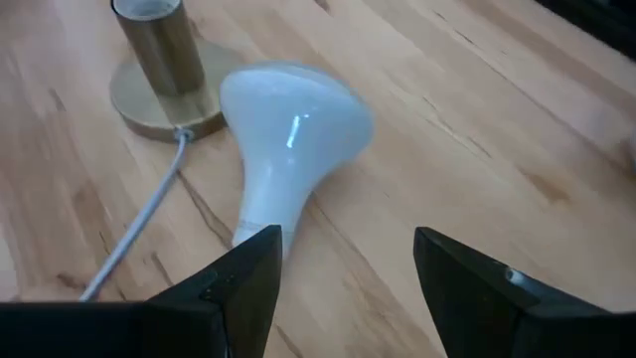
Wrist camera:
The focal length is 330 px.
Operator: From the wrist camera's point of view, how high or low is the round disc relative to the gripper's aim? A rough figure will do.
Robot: Move 2 cm up.
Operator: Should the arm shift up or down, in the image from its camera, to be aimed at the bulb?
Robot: Up in the wrist-cam view.
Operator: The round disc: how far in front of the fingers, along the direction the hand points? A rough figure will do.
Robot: 11 cm in the pointing direction.
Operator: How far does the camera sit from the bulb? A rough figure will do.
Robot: 15 cm or so.
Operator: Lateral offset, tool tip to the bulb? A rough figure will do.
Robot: Roughly 2 cm left.
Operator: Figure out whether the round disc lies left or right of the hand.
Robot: Looks like left.
